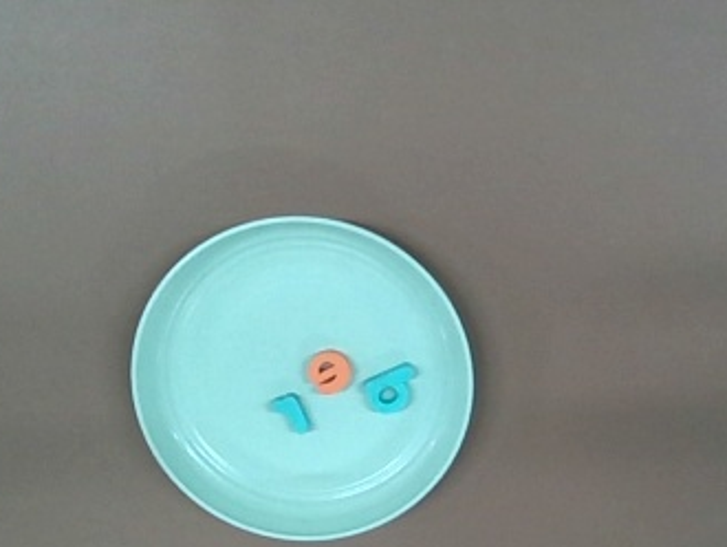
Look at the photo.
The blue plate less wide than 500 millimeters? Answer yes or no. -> yes
